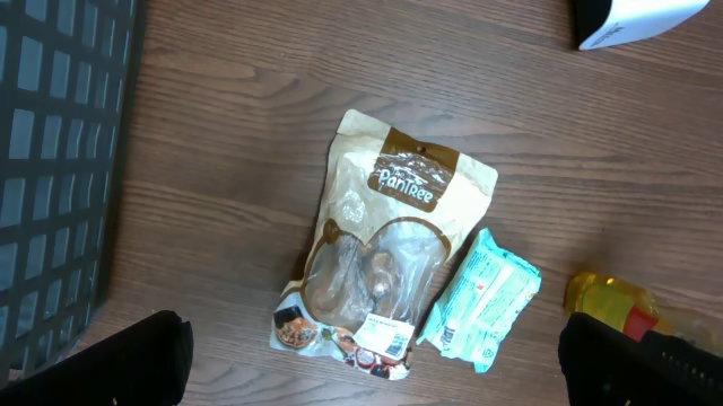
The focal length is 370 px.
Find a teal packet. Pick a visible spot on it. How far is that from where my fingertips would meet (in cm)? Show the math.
Where the fingertips would meet: pixel (360, 333), depth ≈ 9.5 cm
Teal packet: pixel (493, 287), depth ≈ 33.8 cm
Ahead = object depth − fingertip depth = 33.8 − 9.5 = 24.3 cm
Right of the fingertips ≈ 12.0 cm
Down from the fingertips ≈ 4.3 cm
Total distance = √(ahead² + right² + down²) = √(24.3² + 12.0² + 4.3²) = 27.4 cm
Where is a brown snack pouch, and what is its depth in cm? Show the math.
Pixel: (408, 190)
Opposite edges: (336, 358), (423, 142)
Span in the image = √((423 − 336)² + (358 − 142)²) = 233 px
True span ≈ 21.5 cm
Distance = focal length × true span ÷ span in the image = 370 × 21.5 ÷ 233 = 34.1 cm
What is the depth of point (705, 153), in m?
0.37
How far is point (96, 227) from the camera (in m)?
0.29
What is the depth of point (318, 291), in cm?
32.0
